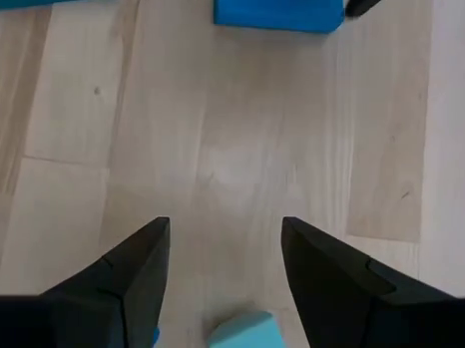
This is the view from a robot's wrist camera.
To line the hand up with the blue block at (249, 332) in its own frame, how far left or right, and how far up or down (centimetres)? You'd move 1.6 cm to the right and 7.7 cm down.
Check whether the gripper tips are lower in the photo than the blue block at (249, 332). No.
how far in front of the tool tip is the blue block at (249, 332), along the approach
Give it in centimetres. Close to 2.9 cm.
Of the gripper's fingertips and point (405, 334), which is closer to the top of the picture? The gripper's fingertips are nearer the top of the picture than point (405, 334).
